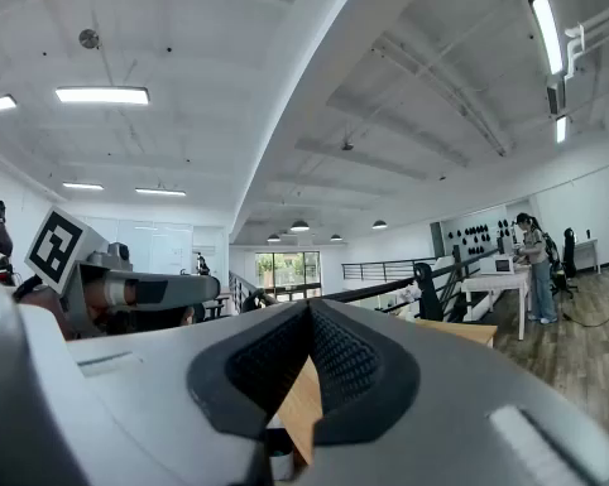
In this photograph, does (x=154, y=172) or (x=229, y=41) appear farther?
(x=154, y=172)

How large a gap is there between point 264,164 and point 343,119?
2.36 m

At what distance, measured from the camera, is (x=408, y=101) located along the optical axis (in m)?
2.44

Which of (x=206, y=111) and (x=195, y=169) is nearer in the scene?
(x=206, y=111)

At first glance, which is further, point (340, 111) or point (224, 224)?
point (224, 224)

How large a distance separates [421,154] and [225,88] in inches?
196.57

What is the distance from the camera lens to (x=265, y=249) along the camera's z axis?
8525mm

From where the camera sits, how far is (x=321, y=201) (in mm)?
7270

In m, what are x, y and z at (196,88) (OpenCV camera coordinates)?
(-1.756, -2.353, 2.176)

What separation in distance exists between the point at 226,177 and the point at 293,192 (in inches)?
88.46

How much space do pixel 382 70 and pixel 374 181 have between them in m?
4.46

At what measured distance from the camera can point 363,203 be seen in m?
8.08

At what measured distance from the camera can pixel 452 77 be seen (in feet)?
5.38

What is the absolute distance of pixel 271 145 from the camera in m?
1.40

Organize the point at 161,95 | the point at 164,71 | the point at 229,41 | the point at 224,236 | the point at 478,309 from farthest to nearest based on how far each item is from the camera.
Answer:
1. the point at 224,236
2. the point at 478,309
3. the point at 161,95
4. the point at 164,71
5. the point at 229,41

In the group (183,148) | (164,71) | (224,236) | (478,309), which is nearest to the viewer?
(164,71)

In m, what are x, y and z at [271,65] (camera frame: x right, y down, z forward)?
(-0.497, -2.445, 1.937)

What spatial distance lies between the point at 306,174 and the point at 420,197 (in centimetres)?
448.0

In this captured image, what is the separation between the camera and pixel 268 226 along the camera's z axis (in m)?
8.76

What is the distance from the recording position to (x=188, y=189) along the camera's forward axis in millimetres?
5357

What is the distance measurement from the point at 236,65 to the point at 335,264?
8.53m

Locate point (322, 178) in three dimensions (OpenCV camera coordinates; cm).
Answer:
(57.2, -201.0, 569.6)

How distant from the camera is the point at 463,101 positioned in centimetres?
193.5
